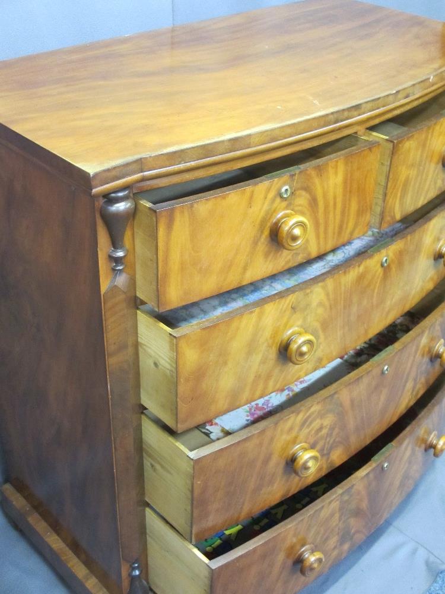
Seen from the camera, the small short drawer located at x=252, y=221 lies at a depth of 1.91 meters.
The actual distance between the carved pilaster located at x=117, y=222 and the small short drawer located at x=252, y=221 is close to 0.25 meters.
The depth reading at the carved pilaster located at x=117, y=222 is 1.78 meters.
